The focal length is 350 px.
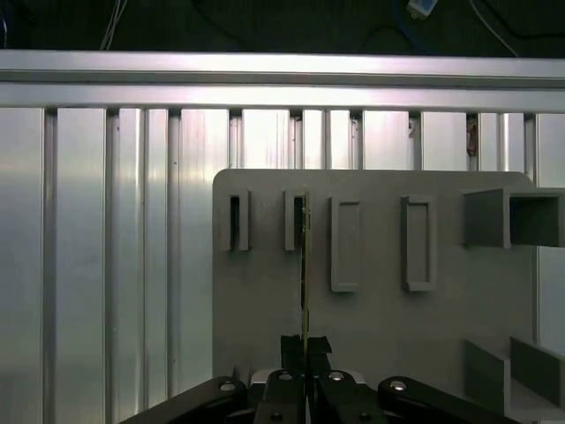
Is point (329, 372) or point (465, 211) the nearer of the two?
point (329, 372)

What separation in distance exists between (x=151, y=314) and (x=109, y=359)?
0.04m

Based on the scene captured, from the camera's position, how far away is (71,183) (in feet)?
0.74

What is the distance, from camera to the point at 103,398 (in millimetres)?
222

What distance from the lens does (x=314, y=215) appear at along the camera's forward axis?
0.22 m

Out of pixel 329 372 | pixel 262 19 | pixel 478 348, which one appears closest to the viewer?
pixel 329 372

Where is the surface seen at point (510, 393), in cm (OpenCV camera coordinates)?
(13.5, 10.4, 20.3)

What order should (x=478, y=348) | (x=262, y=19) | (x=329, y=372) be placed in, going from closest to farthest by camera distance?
(x=329, y=372)
(x=478, y=348)
(x=262, y=19)

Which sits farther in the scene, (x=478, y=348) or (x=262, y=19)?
(x=262, y=19)

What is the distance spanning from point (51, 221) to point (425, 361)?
10.18 inches

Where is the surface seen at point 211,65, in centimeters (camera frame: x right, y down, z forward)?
(-4.6, -9.8, 22.6)

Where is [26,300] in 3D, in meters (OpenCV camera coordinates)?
(-0.165, 0.054, 0.223)

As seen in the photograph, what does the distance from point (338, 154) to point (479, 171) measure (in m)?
0.09

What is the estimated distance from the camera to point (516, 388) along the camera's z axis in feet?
0.68

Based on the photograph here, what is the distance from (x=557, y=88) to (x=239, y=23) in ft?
3.33

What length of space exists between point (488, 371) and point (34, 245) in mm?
289

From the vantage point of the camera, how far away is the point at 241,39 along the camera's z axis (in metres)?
1.06

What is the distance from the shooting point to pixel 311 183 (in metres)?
0.22

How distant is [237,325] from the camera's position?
21.9 cm

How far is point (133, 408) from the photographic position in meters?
0.22

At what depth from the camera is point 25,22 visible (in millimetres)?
1054

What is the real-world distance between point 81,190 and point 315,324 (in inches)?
6.83

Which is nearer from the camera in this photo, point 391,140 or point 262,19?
point 391,140
